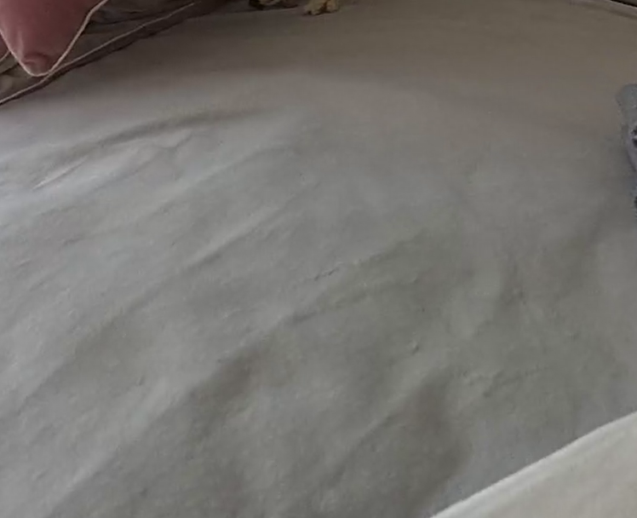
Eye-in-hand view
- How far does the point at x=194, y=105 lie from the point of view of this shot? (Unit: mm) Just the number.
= 442
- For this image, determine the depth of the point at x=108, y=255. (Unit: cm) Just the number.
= 29.1
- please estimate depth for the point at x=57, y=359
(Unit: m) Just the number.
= 0.235
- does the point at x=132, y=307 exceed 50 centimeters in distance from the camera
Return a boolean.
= False
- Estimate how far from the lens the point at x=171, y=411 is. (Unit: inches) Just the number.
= 8.1
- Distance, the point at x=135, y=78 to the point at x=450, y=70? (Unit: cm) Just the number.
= 27.0
